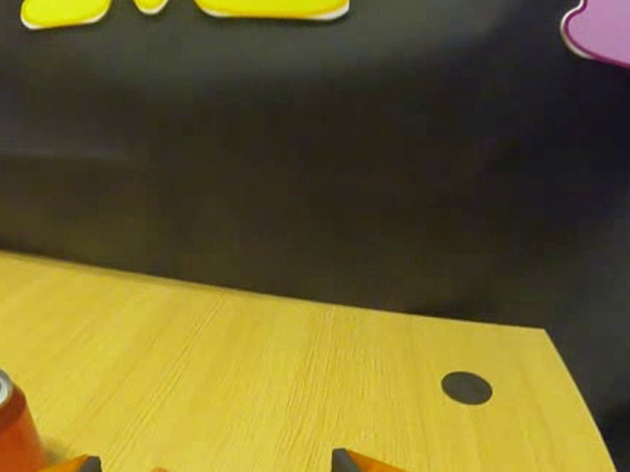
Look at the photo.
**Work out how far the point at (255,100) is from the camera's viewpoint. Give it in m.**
The camera is 0.424 m from the point at (255,100).

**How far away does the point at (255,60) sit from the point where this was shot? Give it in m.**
It's about 0.406 m away.

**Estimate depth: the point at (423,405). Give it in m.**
0.395 m from the camera.

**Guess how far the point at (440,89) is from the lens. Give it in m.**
That's 0.406 m.

